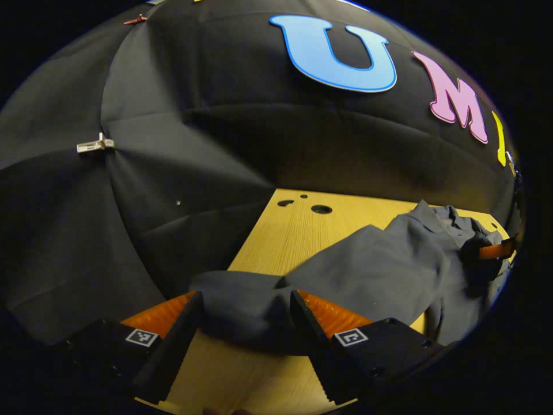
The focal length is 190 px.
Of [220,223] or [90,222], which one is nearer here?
[90,222]

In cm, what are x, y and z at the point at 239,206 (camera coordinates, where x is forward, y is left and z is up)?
(54.9, 11.0, 0.3)

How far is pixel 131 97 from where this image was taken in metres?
0.286

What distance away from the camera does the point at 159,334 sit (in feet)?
0.196

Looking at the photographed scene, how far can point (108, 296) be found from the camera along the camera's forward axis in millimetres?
271

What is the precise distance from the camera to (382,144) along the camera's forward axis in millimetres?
404

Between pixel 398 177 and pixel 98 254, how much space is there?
0.856 m

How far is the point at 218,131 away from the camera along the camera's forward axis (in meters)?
0.442

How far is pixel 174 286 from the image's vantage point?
1.555 ft

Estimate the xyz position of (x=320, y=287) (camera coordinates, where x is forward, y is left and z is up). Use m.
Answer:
(0.194, -0.055, -0.105)

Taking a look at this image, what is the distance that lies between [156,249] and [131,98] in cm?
49.7

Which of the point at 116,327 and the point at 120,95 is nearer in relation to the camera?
the point at 116,327

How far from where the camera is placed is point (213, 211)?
517 mm

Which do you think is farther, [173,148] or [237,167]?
[237,167]

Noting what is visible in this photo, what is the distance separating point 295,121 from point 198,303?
1.481ft

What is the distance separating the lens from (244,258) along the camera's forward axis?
268 mm

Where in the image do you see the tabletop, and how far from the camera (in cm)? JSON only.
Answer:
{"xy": [281, 237], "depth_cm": 32.8}

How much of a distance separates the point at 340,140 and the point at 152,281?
0.661 meters
